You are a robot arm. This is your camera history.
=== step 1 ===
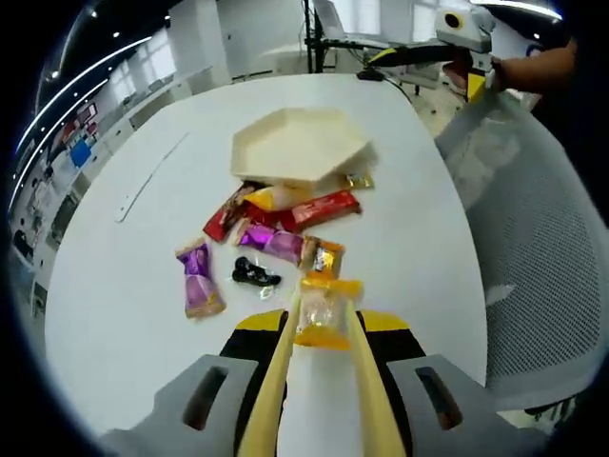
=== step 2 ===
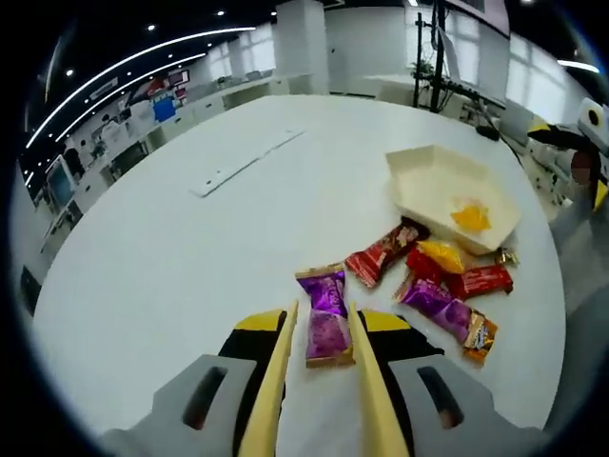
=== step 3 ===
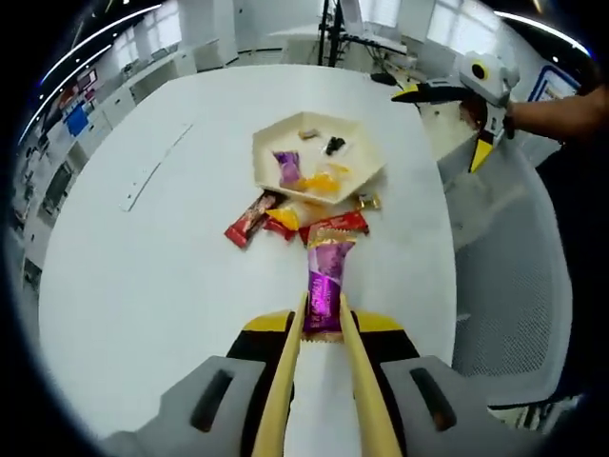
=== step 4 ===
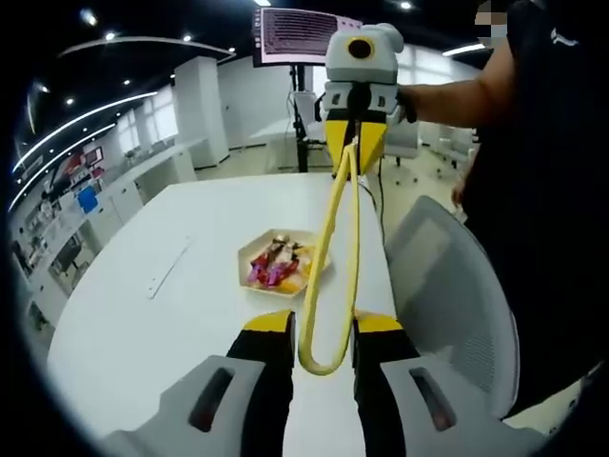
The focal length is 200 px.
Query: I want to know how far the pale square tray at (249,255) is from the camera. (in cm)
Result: 47.5 centimetres.
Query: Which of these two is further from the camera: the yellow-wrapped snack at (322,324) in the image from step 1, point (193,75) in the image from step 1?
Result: Point (193,75) in the image from step 1.
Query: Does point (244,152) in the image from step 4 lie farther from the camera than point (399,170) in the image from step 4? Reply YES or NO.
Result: YES.
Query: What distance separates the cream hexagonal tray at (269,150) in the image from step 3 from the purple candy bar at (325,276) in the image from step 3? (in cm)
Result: 26.7 centimetres.
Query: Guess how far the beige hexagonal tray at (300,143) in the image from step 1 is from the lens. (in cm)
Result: 30.7 centimetres.
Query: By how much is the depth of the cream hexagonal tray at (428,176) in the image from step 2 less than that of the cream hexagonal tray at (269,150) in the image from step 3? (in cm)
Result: 5.0 centimetres.
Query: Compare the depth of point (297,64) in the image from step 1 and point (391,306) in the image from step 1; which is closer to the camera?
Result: Point (391,306) in the image from step 1.
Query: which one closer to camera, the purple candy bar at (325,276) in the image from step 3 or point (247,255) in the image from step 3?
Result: The purple candy bar at (325,276) in the image from step 3.
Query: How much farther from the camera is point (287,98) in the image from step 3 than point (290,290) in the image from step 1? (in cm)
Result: 26.1 centimetres.
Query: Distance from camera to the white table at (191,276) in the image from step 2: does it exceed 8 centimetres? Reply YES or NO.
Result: YES.
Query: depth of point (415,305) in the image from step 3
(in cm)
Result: 22.1 centimetres.
